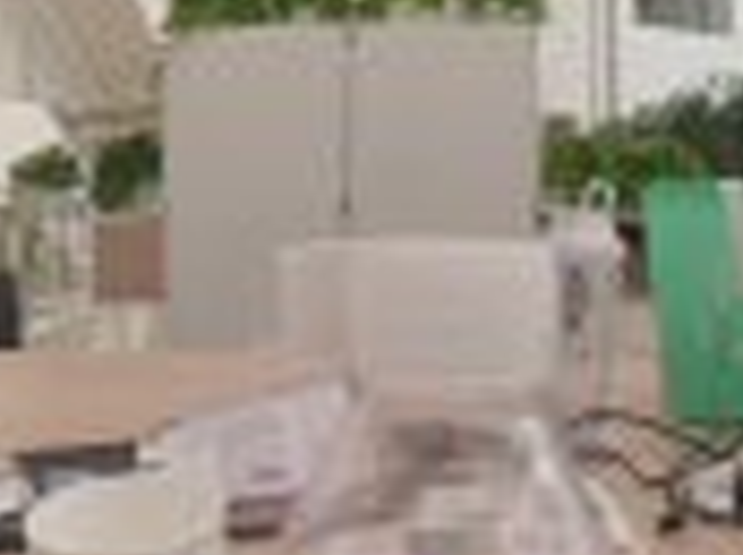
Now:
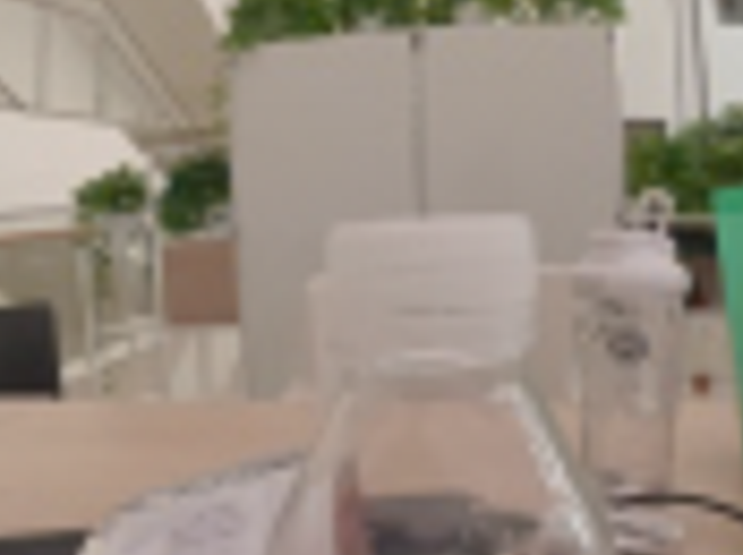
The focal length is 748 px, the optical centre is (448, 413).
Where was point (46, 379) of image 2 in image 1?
[7, 338]
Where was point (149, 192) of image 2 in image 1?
[81, 170]
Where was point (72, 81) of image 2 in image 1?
[2, 58]
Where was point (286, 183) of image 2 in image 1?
[217, 165]
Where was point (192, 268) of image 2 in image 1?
[121, 247]
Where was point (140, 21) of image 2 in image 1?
[70, 1]
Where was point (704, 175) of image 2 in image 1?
[618, 170]
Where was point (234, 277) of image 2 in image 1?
[162, 256]
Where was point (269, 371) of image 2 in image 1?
[193, 347]
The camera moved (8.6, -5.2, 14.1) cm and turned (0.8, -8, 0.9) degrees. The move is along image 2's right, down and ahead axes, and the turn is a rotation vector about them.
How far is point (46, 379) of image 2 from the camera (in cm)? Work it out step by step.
Match in image 1: (7, 338)
Lens distortion: too large to triangulate
Estimated depth ≈ 138.3 cm
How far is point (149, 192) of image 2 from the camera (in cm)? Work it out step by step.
Match in image 1: (81, 170)
Lens distortion: too large to triangulate
Estimated depth ≈ 304.5 cm
